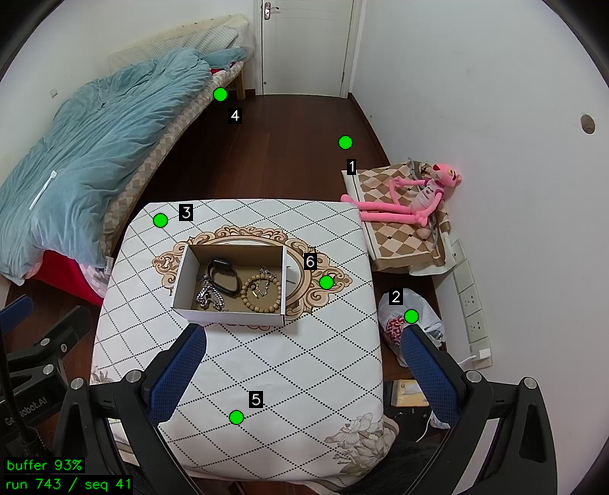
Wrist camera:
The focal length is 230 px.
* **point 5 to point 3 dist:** 46cm
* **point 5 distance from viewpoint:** 30cm
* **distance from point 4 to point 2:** 245cm
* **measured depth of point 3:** 49cm
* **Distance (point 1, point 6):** 138cm
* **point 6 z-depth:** 43cm
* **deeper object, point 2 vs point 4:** Point 4
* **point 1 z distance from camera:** 148cm
